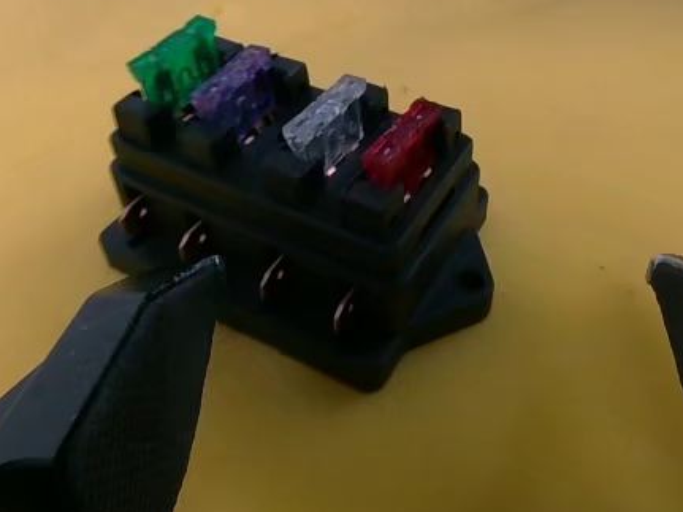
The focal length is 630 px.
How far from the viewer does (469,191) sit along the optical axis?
0.116m

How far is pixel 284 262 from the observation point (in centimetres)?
11.1

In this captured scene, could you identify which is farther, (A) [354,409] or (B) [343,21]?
(B) [343,21]

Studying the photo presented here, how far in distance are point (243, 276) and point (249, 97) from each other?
3.3 cm

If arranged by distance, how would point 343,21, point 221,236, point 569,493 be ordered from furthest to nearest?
1. point 343,21
2. point 221,236
3. point 569,493

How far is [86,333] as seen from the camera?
7.1cm

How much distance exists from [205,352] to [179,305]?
0.59 inches

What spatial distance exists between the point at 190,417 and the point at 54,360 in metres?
0.027

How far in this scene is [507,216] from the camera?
0.135m

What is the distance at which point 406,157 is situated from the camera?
0.331ft

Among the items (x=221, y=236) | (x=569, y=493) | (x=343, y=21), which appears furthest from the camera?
(x=343, y=21)

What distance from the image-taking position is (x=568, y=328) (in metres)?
0.114

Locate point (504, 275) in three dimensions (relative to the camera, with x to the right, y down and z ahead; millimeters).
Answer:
(33, 4, 125)

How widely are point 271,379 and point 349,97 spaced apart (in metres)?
0.051

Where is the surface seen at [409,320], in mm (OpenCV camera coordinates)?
(12, 11, 110)

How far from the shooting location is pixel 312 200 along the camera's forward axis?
0.105 m

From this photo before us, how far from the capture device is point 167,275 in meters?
0.090

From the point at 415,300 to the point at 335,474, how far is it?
0.031 metres

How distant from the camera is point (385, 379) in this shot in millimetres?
110

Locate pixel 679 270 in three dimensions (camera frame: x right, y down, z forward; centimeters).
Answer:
(4.9, 0.2, 9.0)

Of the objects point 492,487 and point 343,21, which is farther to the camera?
point 343,21

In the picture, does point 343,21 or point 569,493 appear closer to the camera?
point 569,493
